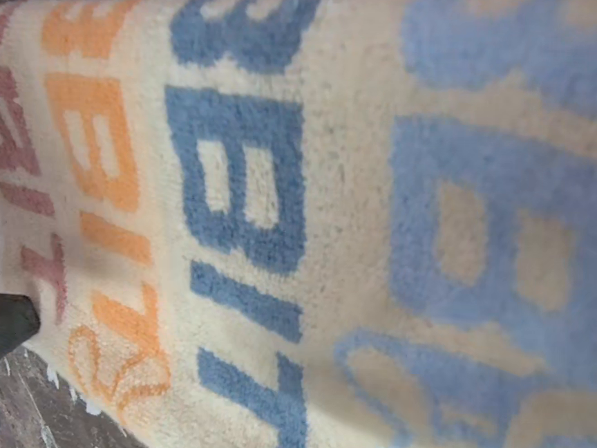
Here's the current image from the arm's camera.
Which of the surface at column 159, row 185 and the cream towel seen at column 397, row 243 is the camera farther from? The surface at column 159, row 185
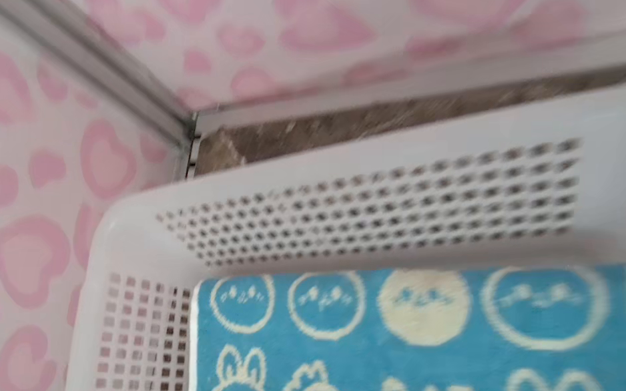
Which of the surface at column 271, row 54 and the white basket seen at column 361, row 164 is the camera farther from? The surface at column 271, row 54
